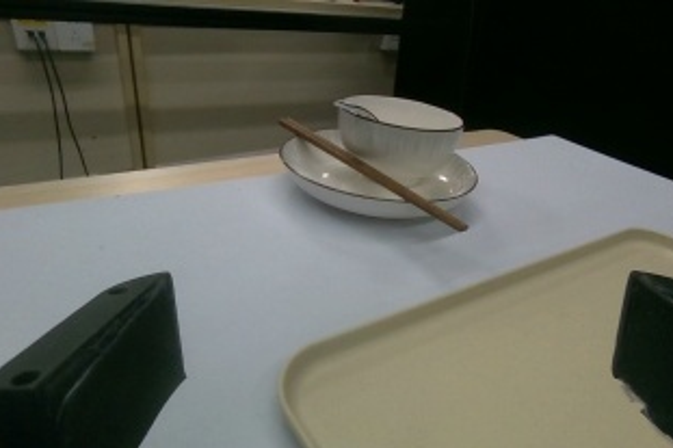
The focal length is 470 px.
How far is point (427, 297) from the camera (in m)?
0.314
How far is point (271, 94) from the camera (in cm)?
158.7
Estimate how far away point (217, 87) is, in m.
1.471
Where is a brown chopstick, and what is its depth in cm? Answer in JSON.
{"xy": [375, 174], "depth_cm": 38.4}
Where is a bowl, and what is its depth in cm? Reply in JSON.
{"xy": [399, 133], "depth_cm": 38.3}
